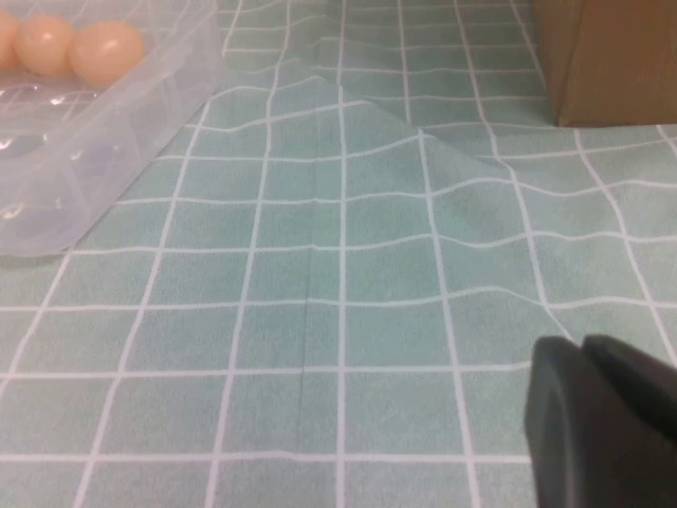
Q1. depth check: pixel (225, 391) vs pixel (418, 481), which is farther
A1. pixel (225, 391)

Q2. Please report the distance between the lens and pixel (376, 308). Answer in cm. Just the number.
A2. 28.9

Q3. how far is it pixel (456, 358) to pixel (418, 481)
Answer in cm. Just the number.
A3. 5.8

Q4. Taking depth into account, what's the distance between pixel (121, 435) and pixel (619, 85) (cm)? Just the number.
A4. 31.9

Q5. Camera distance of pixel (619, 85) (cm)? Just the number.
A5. 36.7

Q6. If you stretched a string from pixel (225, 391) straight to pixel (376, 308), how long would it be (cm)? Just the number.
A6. 7.6

